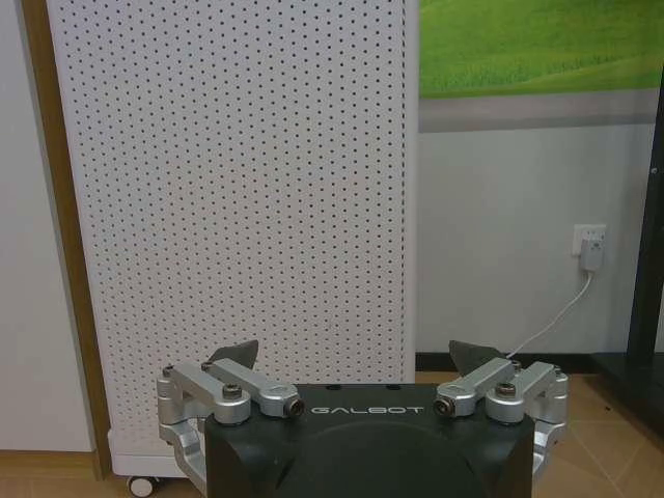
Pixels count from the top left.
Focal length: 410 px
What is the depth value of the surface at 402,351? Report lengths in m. roughly 0.662 m
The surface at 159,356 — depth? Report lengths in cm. roughly 70.1 cm
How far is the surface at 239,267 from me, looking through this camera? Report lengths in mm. roughly 655 mm
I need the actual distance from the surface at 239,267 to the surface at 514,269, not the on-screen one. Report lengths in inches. roughly 32.2 in
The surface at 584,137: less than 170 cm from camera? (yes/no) yes
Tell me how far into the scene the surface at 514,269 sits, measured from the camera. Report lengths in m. roughly 1.142 m
